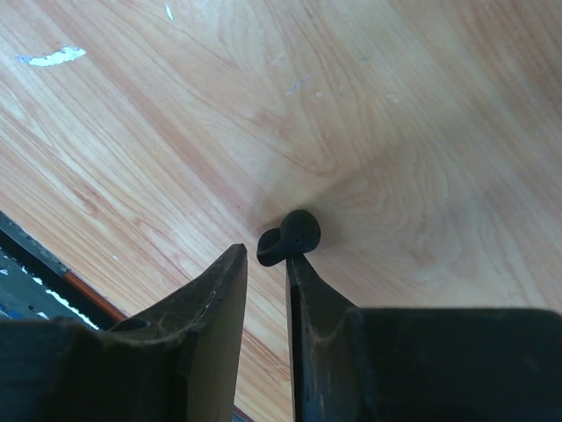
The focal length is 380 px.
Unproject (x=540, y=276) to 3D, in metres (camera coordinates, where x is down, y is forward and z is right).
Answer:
(0.023, 0.130, 0.090)

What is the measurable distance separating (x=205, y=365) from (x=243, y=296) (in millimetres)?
76

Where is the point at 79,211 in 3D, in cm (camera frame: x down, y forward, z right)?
(0.0, 18.5, -9.9)

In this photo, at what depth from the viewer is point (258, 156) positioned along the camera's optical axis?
0.137 metres

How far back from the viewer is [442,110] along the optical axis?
10.9 cm

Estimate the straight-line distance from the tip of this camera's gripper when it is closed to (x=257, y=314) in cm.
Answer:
5.2

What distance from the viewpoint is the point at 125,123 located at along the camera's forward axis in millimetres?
146

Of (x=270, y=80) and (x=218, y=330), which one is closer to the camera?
(x=218, y=330)

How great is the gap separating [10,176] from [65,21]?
0.096m

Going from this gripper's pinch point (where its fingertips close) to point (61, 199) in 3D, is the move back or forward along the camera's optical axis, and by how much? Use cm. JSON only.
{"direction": "forward", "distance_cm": 3.4}

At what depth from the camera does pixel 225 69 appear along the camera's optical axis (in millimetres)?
122

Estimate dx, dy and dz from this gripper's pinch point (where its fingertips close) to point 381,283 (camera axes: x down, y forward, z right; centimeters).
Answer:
(1.2, 0.4, 4.7)

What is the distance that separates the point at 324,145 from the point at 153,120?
6.6 centimetres

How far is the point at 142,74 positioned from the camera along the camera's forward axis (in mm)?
132

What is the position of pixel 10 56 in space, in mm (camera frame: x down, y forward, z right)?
(-60, 145, -105)

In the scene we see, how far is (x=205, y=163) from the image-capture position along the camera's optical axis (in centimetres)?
14.6

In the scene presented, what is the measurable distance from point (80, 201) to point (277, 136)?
11.0 cm

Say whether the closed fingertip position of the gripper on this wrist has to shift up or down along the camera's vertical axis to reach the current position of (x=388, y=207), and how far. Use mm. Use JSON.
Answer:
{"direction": "up", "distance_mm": 19}

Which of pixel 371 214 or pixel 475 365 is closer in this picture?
pixel 475 365

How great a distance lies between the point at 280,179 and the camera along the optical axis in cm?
13.9

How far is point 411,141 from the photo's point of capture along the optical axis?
0.384 feet

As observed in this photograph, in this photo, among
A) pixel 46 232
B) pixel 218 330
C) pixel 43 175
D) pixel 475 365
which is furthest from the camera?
pixel 46 232

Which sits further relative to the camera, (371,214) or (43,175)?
(43,175)

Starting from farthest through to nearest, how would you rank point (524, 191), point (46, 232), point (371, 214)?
1. point (46, 232)
2. point (371, 214)
3. point (524, 191)

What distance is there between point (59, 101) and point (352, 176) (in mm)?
120

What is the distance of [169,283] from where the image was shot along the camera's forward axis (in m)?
0.196
